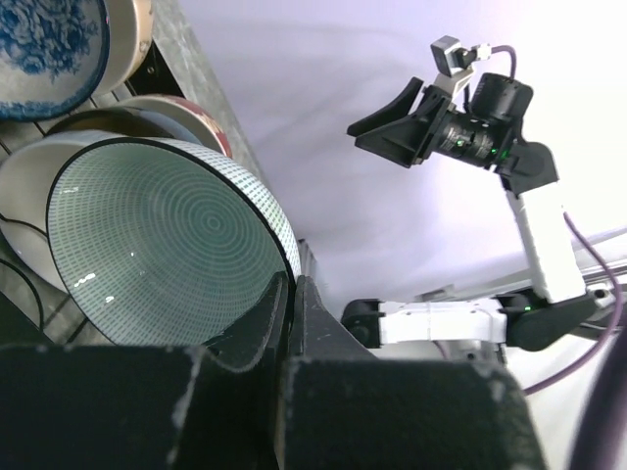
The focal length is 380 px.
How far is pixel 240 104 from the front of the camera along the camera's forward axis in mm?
735

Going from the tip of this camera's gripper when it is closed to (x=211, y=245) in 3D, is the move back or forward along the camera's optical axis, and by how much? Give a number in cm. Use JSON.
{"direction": "forward", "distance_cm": 3.5}

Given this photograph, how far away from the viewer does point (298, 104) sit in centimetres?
73.7

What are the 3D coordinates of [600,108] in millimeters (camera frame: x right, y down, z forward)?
(564, -253, 743)

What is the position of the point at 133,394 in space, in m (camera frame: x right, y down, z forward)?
(-0.015, 0.013, 0.032)

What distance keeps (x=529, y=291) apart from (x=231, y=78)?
640 millimetres

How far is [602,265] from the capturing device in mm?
655

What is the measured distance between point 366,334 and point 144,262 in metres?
0.494

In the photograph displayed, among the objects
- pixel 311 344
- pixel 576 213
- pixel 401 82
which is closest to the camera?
pixel 311 344

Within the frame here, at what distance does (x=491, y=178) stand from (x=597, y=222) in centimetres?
29.6

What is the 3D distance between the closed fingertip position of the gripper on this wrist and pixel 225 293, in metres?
0.054

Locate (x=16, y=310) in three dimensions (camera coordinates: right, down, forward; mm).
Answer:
(-128, 32, 165)

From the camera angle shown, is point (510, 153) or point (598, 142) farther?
point (598, 142)

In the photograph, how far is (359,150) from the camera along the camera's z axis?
0.788 m

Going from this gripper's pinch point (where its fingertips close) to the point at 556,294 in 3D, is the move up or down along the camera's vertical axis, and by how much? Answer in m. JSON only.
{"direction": "down", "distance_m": 0.067}

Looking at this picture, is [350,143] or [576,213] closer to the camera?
[350,143]

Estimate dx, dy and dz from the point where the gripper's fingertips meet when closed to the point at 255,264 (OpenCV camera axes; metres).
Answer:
(-0.020, -0.005, 0.027)

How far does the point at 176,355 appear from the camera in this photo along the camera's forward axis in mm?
34

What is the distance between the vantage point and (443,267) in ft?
3.129

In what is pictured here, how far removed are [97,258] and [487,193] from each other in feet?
2.737

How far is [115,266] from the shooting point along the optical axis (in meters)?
0.180

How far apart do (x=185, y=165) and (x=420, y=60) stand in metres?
0.660

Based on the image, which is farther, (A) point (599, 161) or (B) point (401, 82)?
(A) point (599, 161)

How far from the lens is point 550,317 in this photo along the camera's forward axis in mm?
564

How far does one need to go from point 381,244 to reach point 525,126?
0.387 m

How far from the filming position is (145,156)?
0.505ft

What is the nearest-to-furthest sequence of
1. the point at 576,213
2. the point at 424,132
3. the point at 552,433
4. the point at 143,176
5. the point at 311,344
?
1. the point at 311,344
2. the point at 143,176
3. the point at 424,132
4. the point at 576,213
5. the point at 552,433
